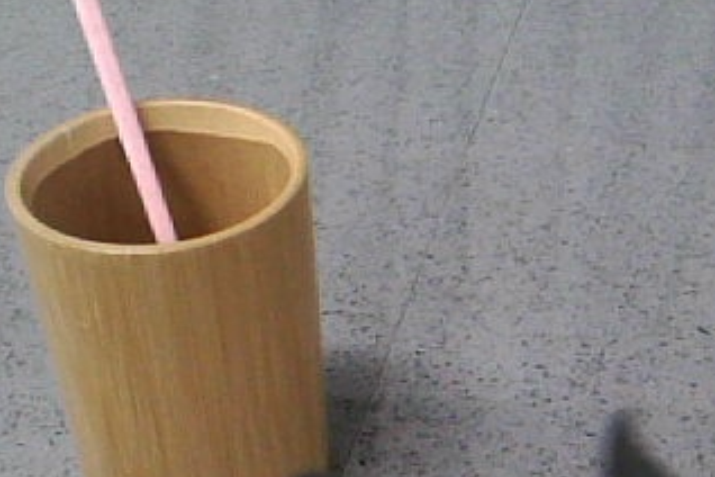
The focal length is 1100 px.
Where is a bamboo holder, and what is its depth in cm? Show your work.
Location: (185, 345)
Endpoints: (56, 370), (317, 296)
Apparent size = √((317 - 56)² + (370 - 296)²) = 271 px
Actual size ≈ 7.7 cm
Depth = focal length · actual size / apparent size = 1100 · 7.7 / 271 = 31.3 cm
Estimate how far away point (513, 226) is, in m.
0.517
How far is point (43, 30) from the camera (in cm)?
67.3
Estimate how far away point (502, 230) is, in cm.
51.3
